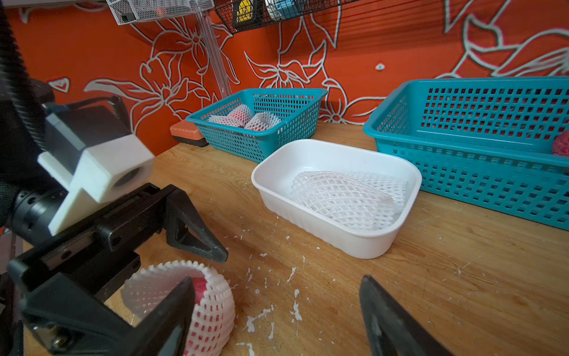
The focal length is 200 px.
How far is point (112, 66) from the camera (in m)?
0.61
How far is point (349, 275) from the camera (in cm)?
25.7
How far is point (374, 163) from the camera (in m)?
0.34
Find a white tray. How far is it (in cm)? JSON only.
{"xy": [305, 155], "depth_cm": 44.1}
